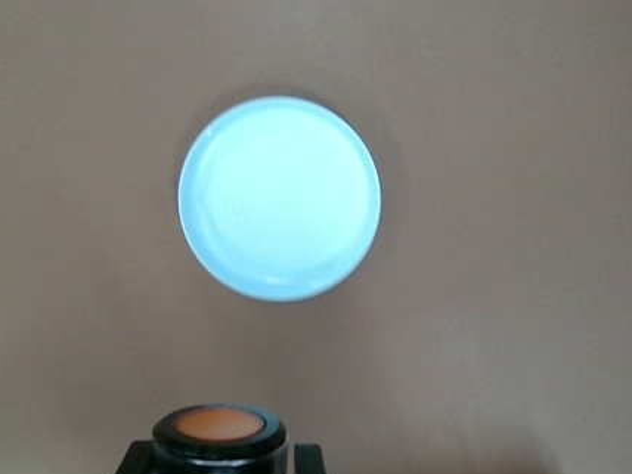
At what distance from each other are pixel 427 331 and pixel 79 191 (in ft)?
1.214

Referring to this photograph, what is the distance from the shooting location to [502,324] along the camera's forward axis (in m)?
0.579

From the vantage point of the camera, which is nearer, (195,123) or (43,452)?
(195,123)

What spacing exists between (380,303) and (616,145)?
0.254 m

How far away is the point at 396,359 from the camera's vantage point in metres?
0.584

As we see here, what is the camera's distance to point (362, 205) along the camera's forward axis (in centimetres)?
54.2

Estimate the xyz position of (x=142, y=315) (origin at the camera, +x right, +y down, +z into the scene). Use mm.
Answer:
(-177, 80, 567)

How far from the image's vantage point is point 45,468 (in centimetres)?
60.1

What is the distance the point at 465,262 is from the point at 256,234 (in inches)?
8.00

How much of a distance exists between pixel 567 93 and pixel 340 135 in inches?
7.97

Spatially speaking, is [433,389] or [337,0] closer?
[337,0]

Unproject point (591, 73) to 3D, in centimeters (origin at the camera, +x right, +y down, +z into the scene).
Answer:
(23.8, -14.2, 53.3)

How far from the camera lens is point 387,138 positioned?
54.0cm

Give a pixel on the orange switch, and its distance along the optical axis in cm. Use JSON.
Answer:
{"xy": [219, 457], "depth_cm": 13.5}

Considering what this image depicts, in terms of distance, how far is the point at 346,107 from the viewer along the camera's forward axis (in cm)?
53.3

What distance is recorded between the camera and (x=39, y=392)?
582mm

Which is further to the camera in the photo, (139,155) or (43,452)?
(43,452)

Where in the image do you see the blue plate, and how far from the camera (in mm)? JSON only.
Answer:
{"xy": [281, 200], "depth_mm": 545}

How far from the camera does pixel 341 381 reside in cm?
58.8
